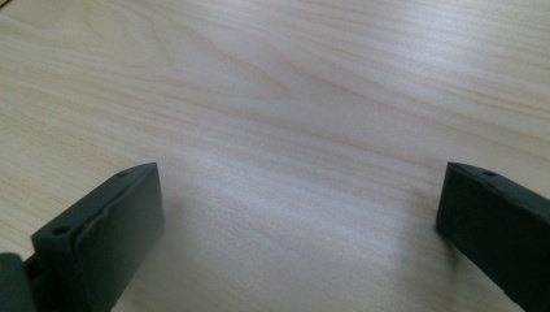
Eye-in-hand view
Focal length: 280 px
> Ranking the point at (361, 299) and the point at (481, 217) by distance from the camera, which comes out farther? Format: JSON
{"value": "point at (361, 299)"}
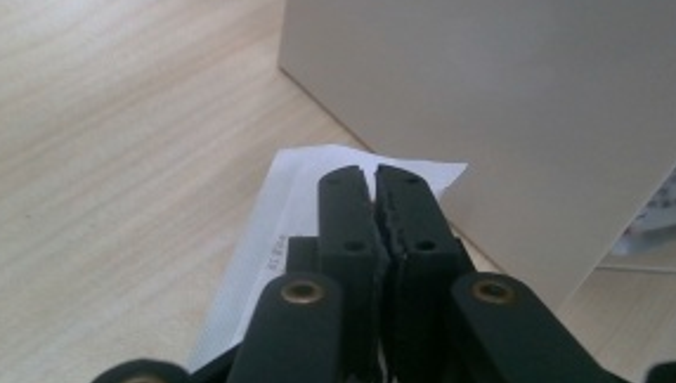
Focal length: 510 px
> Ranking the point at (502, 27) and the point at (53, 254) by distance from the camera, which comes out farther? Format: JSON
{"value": "point at (53, 254)"}
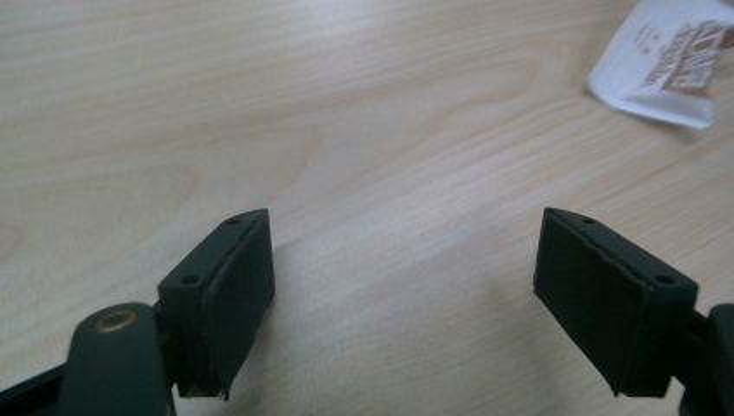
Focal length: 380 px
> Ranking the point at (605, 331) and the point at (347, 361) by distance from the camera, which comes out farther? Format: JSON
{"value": "point at (347, 361)"}
